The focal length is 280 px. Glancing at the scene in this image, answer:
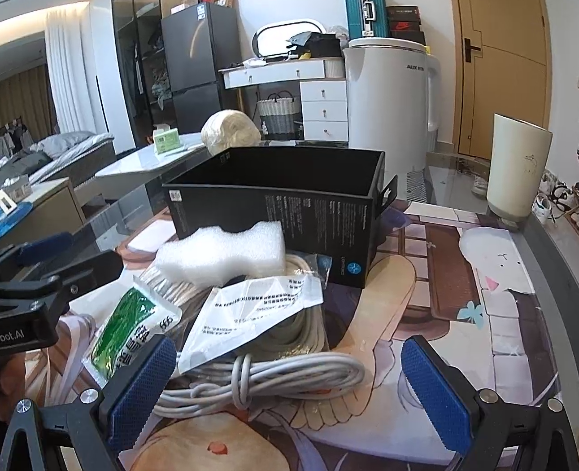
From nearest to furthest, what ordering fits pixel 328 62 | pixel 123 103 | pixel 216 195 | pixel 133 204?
pixel 216 195
pixel 133 204
pixel 328 62
pixel 123 103

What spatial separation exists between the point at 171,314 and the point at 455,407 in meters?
0.15

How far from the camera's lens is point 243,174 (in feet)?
1.06

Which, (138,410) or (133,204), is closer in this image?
(138,410)

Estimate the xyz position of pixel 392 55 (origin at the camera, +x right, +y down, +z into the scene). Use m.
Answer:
(0.152, -0.274, 0.328)

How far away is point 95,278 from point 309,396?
0.14 m

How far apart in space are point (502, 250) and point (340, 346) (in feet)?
0.69

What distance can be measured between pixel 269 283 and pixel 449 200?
0.965 feet

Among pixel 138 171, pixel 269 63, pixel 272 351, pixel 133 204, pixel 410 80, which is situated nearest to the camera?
pixel 272 351

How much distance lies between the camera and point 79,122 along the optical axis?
2.52 m

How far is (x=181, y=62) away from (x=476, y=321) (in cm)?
264.3

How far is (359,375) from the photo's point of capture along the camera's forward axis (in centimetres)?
11.7

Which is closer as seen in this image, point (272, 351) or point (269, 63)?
point (272, 351)

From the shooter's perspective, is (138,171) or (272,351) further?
(138,171)

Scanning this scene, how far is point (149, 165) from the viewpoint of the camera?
1018 mm

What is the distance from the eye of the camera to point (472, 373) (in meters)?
0.13

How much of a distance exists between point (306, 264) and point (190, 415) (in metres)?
0.12

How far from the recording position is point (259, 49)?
2117 millimetres

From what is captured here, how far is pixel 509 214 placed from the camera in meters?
0.27

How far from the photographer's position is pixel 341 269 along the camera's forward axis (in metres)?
0.20

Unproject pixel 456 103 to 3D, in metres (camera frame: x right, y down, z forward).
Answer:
(1.388, -1.152, 1.814)

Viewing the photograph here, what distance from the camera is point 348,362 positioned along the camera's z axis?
11.2cm

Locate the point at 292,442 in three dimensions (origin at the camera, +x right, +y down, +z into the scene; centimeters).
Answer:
(0.2, 10.3, 11.0)
